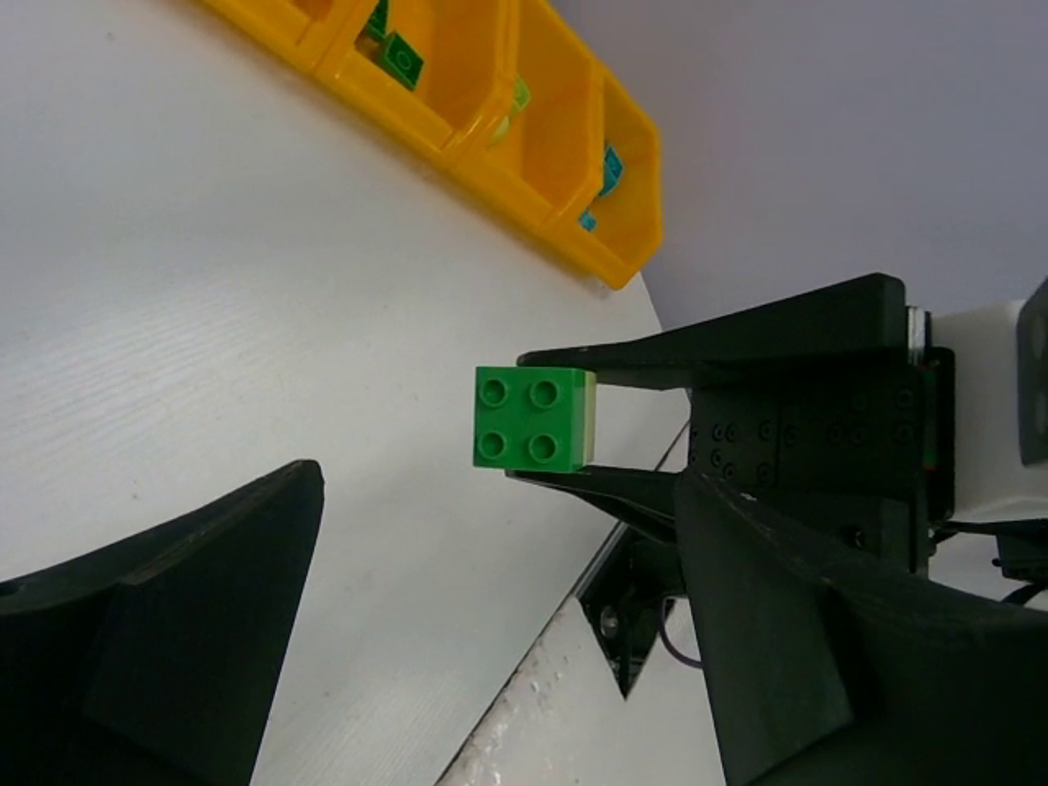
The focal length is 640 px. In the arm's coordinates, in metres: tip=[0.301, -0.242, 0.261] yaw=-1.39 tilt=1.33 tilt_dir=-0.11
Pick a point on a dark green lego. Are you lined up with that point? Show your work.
Dark green lego: pixel (533, 413)
Going straight down, the gripper lands at: (113, 538)
Gap right in the picture ≈ 0.031 m
Gap up in the picture ≈ 0.025 m
Picture right, in the arm's axes = (cos(yaw), sin(yaw)) = (cos(-1.39), sin(-1.39)) = (0.180, -0.984)
Picture up, in the arm's axes = (-sin(yaw), cos(yaw)) = (0.984, 0.180)
Move = gap right × picture right + gap up × picture up = 0.031 × (0.180, -0.984) + 0.025 × (0.984, 0.180) = (0.030, -0.026) m
Goal = tip + move = (0.301, -0.242) + (0.030, -0.026) = (0.331, -0.268) m
Distance to move = √(0.030² + (-0.026)²) = 0.040 m
Lined up (within 0.02 m)? 0.040 ≥ 0.02, so no
